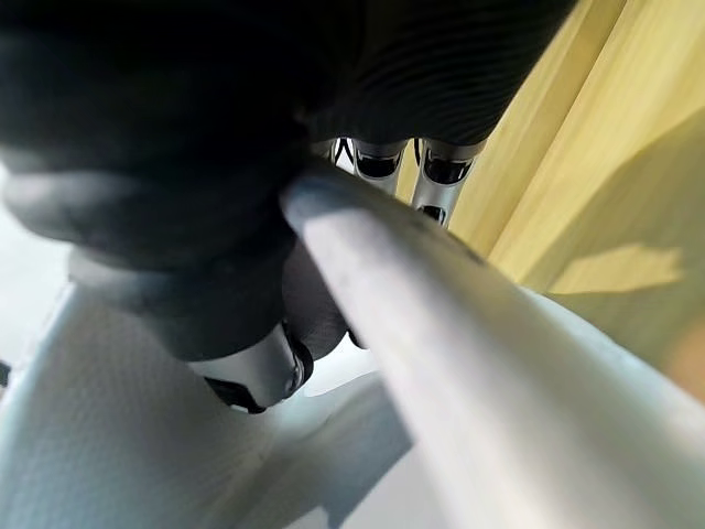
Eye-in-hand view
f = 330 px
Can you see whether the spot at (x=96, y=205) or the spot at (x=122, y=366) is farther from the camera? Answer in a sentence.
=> Comparing the spot at (x=122, y=366) and the spot at (x=96, y=205), the more distant object is the spot at (x=122, y=366).
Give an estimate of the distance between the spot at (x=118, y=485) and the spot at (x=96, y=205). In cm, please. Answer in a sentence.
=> The direct distance between the spot at (x=118, y=485) and the spot at (x=96, y=205) works out to 7 centimetres.
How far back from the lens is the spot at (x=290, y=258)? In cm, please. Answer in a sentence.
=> In camera coordinates, the spot at (x=290, y=258) has a depth of 8 centimetres.
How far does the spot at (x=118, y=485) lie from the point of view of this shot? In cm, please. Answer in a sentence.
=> The spot at (x=118, y=485) appears at a camera distance of 8 centimetres.
